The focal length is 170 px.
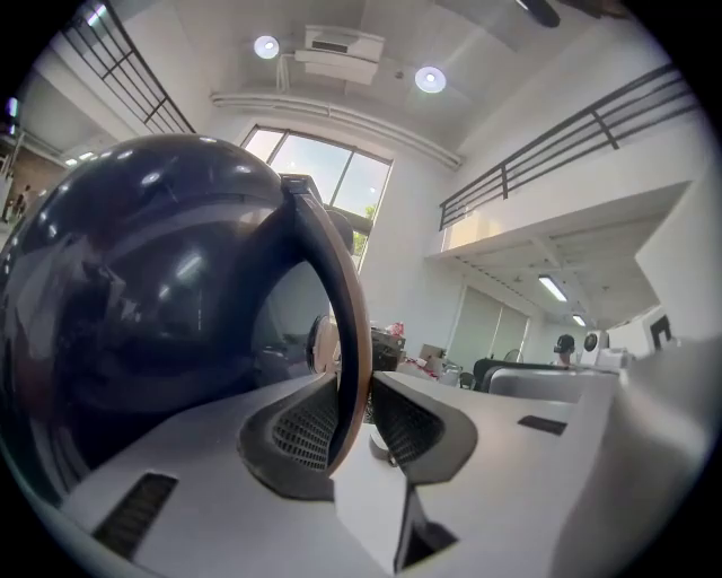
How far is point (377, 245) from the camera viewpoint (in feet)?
10.231

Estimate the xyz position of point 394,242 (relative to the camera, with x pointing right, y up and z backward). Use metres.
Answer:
(0.698, 0.914, -3.153)

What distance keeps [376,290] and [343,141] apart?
3551 millimetres

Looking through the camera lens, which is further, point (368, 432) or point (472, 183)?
point (472, 183)

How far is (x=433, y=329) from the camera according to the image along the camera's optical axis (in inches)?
128.72

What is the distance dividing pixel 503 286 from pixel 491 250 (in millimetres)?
1982

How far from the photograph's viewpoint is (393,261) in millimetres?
3148

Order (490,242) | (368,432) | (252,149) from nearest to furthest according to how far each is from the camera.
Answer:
(368,432), (490,242), (252,149)

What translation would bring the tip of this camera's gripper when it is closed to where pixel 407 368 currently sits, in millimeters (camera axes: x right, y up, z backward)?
(781, -1191, -2378)

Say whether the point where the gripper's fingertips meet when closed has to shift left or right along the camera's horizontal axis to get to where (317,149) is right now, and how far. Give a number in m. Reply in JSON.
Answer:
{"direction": "left", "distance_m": 0.929}

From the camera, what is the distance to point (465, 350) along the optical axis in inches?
134.63

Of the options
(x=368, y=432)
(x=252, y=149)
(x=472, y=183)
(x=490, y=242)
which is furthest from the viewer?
(x=252, y=149)

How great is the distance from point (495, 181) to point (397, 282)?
7.861ft

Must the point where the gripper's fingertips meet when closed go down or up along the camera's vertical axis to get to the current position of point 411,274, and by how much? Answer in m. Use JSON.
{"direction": "up", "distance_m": 0.341}

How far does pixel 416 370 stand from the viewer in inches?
97.30

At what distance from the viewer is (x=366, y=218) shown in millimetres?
3317

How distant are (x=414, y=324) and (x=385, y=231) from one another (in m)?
1.885

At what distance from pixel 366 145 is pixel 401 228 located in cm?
220.1

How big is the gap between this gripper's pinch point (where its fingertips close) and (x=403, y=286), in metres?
3.182

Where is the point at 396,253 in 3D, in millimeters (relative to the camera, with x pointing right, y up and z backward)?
(737, 693, -3155)

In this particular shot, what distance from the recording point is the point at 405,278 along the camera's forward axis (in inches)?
125.03

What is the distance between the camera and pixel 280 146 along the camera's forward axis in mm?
3036

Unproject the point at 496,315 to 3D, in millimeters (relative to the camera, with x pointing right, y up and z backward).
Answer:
(3511, -650, -3578)

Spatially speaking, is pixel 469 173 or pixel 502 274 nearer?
pixel 469 173

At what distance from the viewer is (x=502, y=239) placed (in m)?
1.683

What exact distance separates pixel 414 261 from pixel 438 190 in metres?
1.799
